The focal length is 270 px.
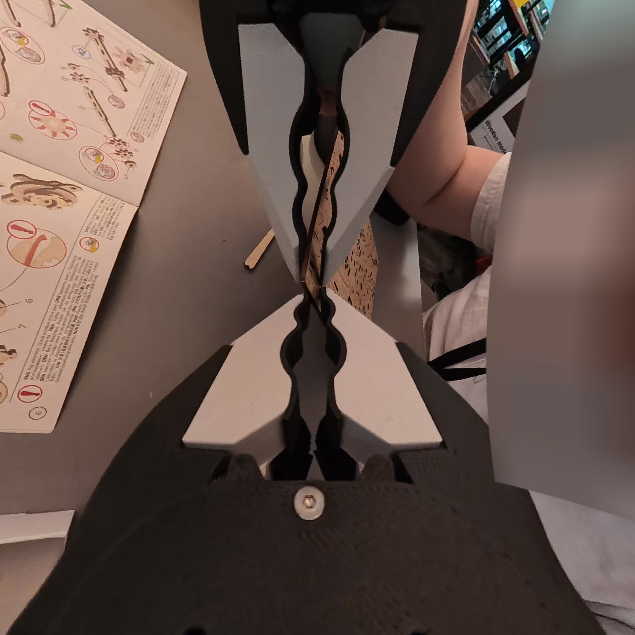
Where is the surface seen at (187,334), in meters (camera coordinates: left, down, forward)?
(0.093, 0.012, 0.191)

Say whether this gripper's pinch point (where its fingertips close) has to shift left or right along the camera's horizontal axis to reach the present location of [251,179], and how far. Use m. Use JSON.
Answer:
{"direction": "left", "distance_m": 0.064}

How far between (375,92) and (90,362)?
0.650 ft

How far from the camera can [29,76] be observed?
0.17 meters

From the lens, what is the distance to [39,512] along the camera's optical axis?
5.14 inches

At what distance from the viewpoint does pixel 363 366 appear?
0.281 feet

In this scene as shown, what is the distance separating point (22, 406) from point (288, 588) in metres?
0.17

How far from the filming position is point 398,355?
3.55 inches

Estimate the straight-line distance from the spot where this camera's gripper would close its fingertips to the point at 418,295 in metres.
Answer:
0.28

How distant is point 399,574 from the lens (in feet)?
0.14

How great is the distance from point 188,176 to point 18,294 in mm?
143

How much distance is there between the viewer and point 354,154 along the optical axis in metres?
0.11

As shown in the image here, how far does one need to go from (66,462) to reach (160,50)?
0.32m

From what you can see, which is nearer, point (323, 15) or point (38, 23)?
point (323, 15)

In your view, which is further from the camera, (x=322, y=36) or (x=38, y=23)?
(x=38, y=23)

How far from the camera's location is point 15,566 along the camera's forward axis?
12.2 centimetres

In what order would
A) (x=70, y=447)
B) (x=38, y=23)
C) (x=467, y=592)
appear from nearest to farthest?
(x=467, y=592) → (x=70, y=447) → (x=38, y=23)

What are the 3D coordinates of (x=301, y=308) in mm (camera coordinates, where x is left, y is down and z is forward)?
(7, -4, 120)

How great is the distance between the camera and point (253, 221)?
0.25 meters

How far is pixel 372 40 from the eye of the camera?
95mm

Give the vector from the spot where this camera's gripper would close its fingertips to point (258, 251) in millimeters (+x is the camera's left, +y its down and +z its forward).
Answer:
(52, -45, 88)

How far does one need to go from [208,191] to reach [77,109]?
9.2cm

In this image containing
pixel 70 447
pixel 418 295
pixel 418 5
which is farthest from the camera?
pixel 418 295

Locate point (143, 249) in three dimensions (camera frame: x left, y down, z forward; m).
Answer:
(0.122, -0.048, 0.187)

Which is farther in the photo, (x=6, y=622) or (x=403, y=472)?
(x=6, y=622)

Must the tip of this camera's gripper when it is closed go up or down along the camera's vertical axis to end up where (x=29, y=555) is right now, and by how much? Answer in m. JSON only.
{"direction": "down", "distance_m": 0.126}

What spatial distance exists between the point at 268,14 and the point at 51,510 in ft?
0.78
